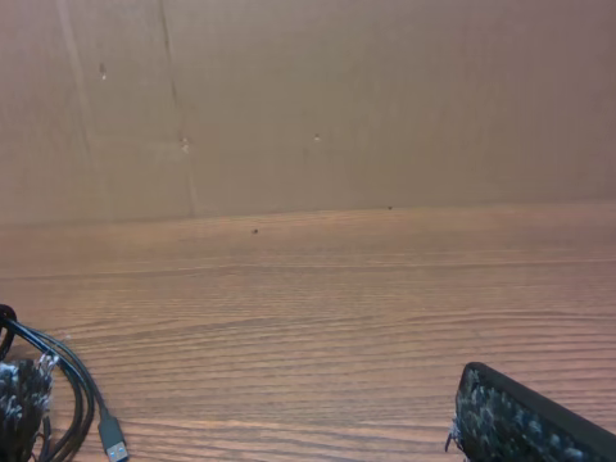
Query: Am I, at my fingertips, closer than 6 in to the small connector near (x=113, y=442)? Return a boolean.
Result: False
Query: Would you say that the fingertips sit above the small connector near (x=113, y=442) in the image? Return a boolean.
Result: True
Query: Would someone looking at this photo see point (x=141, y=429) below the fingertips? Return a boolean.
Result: True
